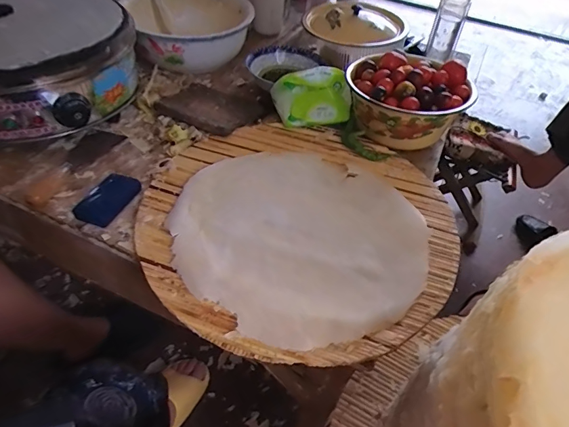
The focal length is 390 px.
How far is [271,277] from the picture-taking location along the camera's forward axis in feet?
1.655

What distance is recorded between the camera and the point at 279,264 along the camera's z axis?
51.9 cm

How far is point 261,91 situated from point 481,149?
2.208 ft

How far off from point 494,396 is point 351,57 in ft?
2.493

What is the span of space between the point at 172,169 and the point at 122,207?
102 millimetres

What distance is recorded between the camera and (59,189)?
60.9cm

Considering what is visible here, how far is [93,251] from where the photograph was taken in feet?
2.052

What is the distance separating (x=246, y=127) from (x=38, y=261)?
76.3 cm

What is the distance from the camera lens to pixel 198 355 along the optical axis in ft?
3.164

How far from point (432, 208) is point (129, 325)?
752 millimetres

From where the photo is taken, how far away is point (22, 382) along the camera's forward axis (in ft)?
2.873

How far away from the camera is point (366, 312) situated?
1.549ft

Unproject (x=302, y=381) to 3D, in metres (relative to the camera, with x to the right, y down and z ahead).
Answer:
(0.027, 0.252, 0.591)

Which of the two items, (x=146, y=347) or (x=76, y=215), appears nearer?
(x=76, y=215)

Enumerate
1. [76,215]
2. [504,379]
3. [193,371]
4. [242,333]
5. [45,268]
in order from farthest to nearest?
[45,268]
[193,371]
[76,215]
[242,333]
[504,379]

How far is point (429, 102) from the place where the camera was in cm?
68.4

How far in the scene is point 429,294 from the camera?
0.500 meters

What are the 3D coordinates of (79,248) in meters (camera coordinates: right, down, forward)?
(-0.334, 0.057, 0.644)

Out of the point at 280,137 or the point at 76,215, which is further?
the point at 280,137

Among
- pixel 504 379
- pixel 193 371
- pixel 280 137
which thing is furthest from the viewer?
pixel 193 371

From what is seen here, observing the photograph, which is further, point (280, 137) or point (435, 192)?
point (280, 137)

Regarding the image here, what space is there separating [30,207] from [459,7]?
96.2 cm

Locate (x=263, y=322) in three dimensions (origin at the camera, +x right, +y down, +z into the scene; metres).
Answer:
(-0.025, 0.126, 0.459)
